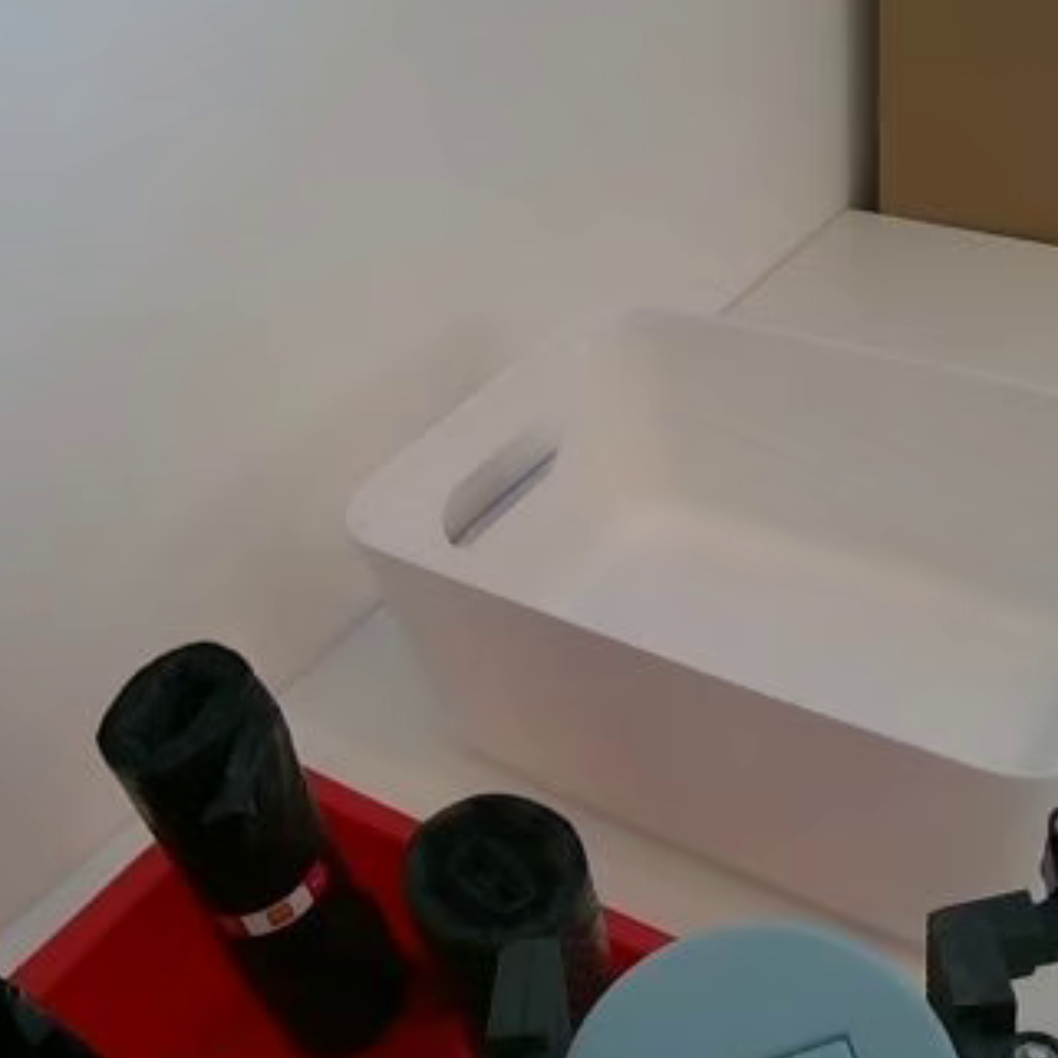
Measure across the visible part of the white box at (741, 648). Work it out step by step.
Actual size ≈ 21.6 cm
Edge pixels: (669, 839), (853, 352)
Size in the image = √((853 − 669)² + (839 − 352)²) = 521 px
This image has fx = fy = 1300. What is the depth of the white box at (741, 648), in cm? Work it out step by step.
Depth = focal length × actual size / size in the image = 1300 × 21.6 / 521 = 53.9 cm
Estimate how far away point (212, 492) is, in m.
0.527
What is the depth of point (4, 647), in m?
0.466
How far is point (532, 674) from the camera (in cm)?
46.7
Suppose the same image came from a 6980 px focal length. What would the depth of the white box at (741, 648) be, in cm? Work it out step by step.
Depth = focal length × actual size / size in the image = 6980 × 21.6 / 521 = 289.4 cm
